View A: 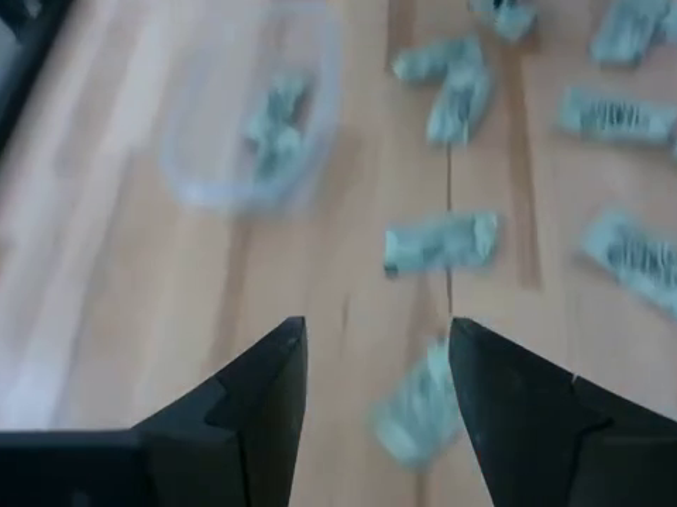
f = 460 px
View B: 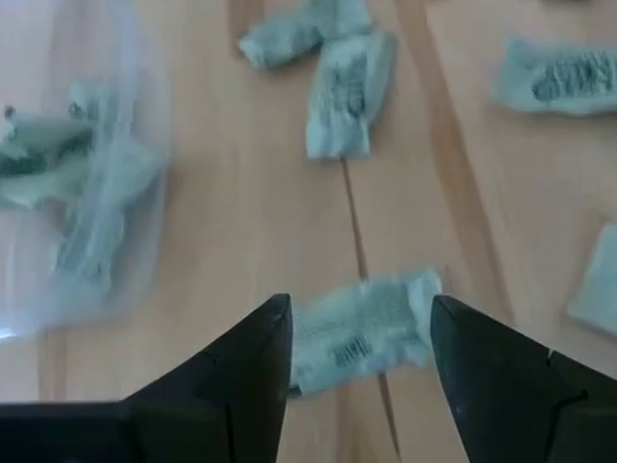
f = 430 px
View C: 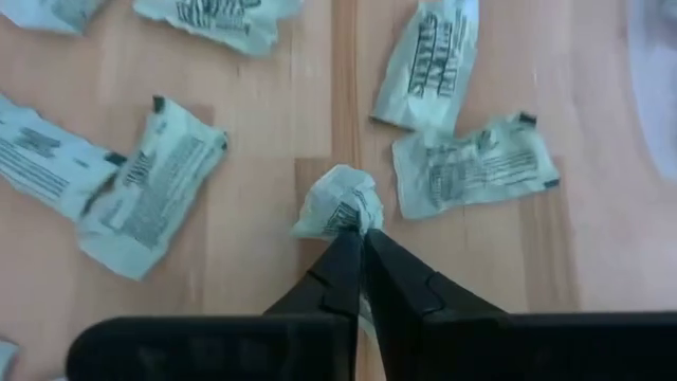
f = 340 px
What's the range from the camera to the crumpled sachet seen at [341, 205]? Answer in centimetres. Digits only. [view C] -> 11.0
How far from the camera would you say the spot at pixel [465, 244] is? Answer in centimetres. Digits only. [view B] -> 14.5
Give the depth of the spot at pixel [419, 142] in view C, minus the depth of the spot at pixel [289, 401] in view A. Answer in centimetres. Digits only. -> 4.1
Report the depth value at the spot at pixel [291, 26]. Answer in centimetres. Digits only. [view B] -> 19.2
